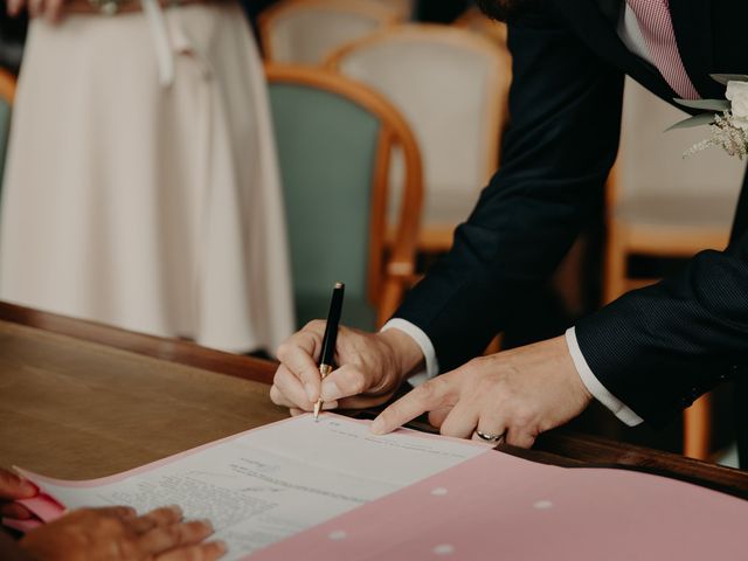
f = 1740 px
the white shirt cuff at (597, 385) observed depth (feet) ... 5
distance camera to point (254, 408) (feet) ... 5
nearer of point (82, 447) and point (507, 179) ... point (82, 447)
the black pen at (330, 338) camera range (feet) ... 5
